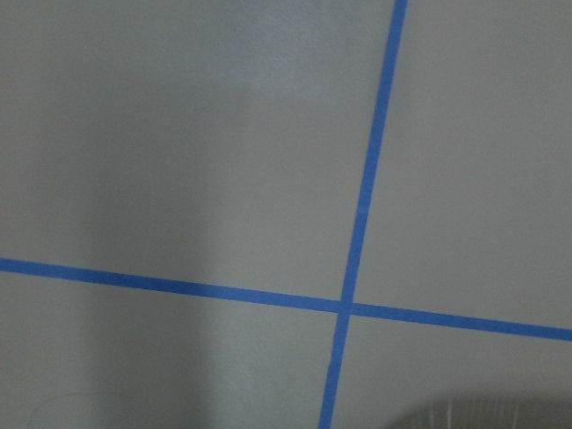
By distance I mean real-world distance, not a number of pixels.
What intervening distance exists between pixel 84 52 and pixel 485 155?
0.315 metres

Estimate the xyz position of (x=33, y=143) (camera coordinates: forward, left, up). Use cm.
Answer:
(30.9, 18.7, 5.2)

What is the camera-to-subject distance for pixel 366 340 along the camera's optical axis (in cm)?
33.6

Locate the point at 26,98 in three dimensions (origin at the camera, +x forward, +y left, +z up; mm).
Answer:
(306, 190, 85)

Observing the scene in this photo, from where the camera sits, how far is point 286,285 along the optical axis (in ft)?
1.077

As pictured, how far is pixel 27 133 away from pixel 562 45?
1.366 ft

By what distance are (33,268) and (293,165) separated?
0.211 meters

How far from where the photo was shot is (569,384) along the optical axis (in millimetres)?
349

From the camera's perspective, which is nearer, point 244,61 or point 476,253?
point 244,61

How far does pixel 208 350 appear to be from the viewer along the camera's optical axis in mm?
328

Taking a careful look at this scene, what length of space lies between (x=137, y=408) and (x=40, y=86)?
25.5 centimetres

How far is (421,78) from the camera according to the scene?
12.71 inches

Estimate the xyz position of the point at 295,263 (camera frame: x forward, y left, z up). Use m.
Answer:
(0.327, -0.007, -0.038)

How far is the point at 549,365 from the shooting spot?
0.347 metres

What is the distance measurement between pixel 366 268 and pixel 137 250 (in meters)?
0.178

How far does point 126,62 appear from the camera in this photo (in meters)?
0.309

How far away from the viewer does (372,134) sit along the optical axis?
1.061ft

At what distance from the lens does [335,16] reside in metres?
0.316

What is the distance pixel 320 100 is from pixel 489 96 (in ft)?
0.438
